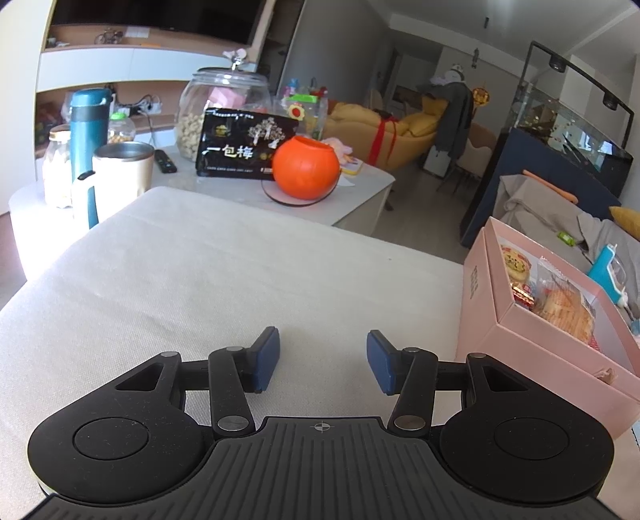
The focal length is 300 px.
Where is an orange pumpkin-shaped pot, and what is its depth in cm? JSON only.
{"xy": [305, 165], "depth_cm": 61.1}
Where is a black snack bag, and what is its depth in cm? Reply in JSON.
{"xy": [239, 141], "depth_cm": 65.5}
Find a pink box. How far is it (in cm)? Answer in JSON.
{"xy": [496, 327], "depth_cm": 15.0}
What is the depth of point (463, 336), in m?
0.20
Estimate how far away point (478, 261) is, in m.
0.27
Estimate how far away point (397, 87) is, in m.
5.35
